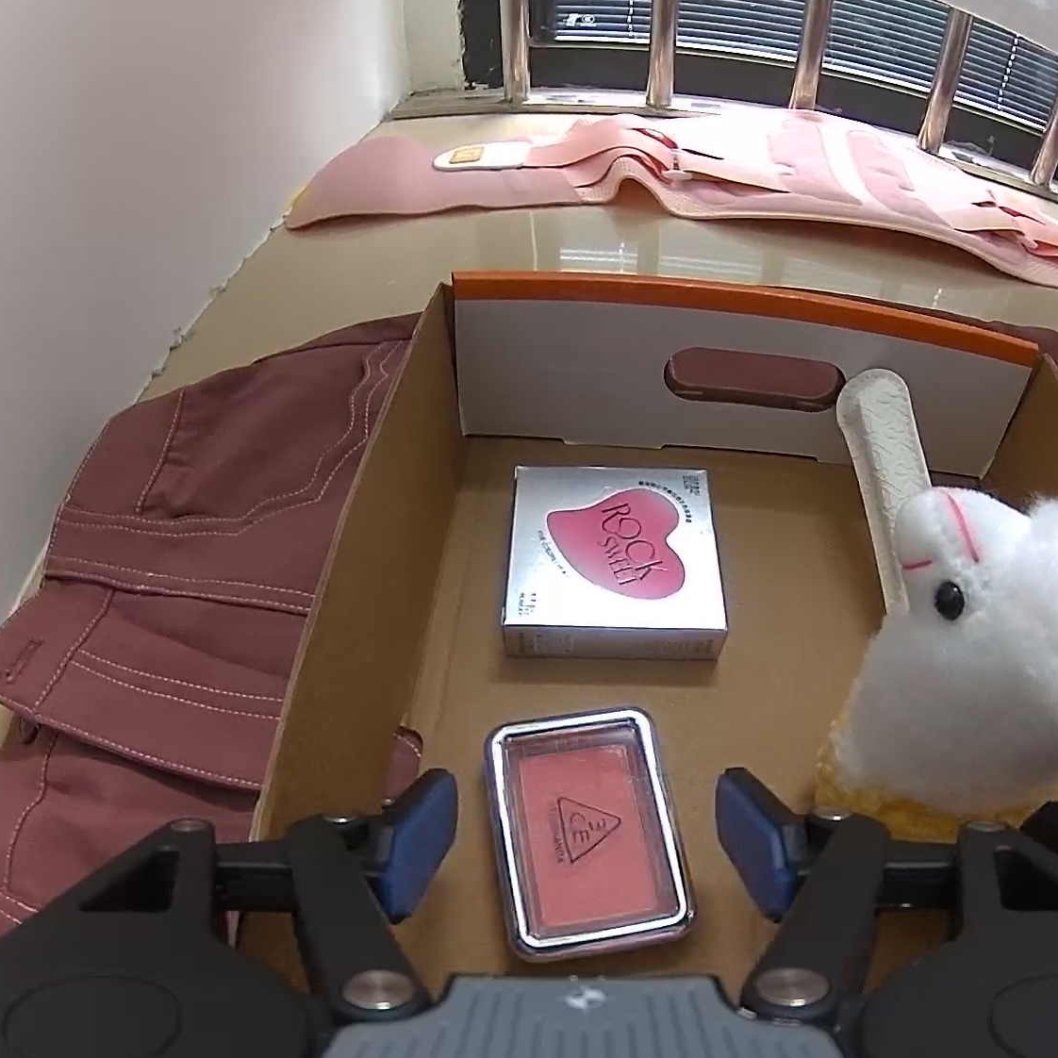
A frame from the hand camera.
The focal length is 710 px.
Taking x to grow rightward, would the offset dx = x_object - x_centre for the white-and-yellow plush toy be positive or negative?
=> positive
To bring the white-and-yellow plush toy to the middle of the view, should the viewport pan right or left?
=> right
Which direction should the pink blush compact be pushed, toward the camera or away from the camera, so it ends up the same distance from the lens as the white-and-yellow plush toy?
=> toward the camera
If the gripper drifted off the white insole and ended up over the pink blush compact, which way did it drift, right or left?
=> left
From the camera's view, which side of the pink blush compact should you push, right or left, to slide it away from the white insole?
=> right
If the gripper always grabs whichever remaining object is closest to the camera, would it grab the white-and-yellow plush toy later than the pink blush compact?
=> no
